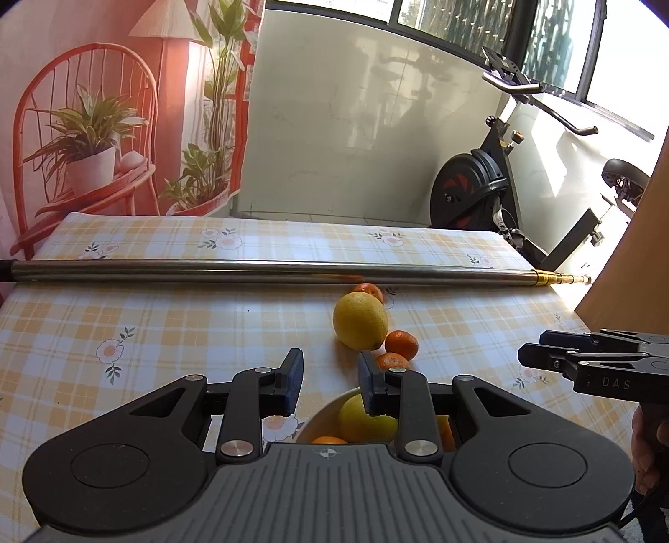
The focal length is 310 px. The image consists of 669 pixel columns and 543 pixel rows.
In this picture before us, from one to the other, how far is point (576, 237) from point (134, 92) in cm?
127.8

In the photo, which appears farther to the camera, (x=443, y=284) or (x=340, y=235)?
(x=340, y=235)

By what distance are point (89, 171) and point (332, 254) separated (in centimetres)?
56.0

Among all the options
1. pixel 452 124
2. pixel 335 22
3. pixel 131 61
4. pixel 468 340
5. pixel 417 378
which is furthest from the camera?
pixel 452 124

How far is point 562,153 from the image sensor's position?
97.3 cm

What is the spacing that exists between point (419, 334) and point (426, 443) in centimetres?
30.9

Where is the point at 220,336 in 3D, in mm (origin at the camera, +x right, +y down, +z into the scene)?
(-109, 53, 301)

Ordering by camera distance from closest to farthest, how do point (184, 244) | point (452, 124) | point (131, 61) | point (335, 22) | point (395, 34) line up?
point (184, 244) < point (131, 61) < point (335, 22) < point (395, 34) < point (452, 124)

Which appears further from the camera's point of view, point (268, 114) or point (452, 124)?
point (452, 124)

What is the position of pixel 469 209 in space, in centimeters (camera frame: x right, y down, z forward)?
(60.0, -31.5, 121.2)

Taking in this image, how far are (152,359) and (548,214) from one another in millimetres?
1443

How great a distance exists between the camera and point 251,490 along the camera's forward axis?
0.156 feet

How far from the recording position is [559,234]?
1.021 meters

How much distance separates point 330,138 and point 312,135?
87 mm

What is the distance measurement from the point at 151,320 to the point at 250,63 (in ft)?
3.399

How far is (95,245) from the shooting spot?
0.364m

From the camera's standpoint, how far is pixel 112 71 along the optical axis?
0.425m

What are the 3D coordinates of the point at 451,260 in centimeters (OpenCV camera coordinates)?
(21.2, -4.0, 51.0)

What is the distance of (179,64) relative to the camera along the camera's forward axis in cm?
60.3

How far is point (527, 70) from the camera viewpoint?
1.183 meters

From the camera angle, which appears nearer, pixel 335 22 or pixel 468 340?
pixel 468 340

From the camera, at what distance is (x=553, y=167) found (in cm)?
103.9

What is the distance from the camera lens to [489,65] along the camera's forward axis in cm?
89.3
